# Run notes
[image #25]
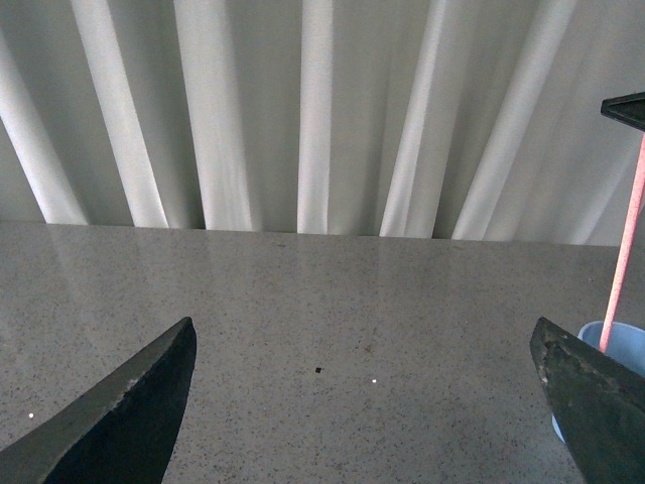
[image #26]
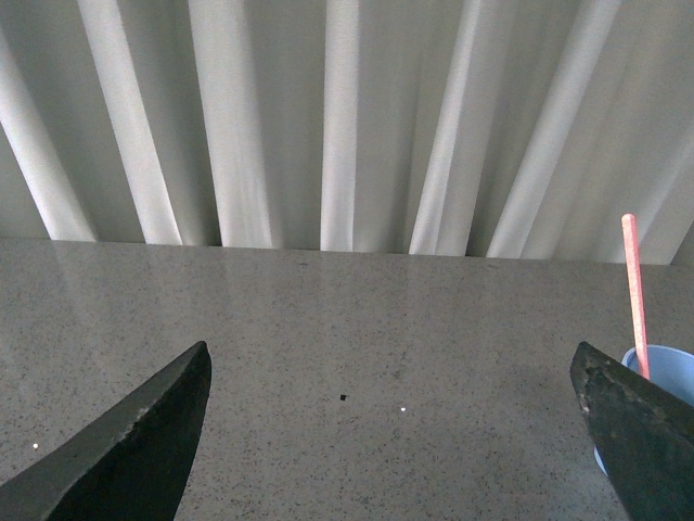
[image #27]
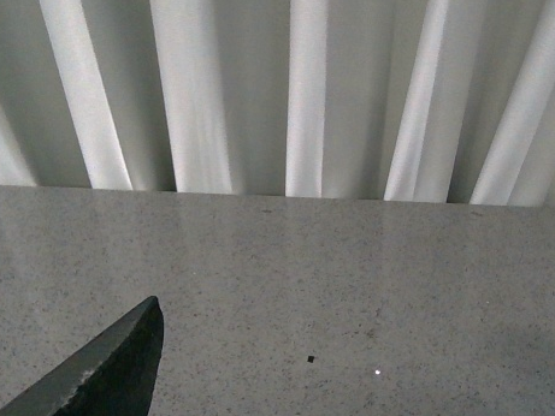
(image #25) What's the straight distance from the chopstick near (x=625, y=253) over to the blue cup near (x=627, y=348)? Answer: 11.4 cm
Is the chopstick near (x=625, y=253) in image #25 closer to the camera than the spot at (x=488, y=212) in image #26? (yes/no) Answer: Yes
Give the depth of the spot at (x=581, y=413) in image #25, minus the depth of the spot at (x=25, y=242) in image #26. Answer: -59.0 cm
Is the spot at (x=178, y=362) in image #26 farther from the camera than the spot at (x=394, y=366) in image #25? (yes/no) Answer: No
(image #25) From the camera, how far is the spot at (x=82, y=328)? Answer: 46.8 cm
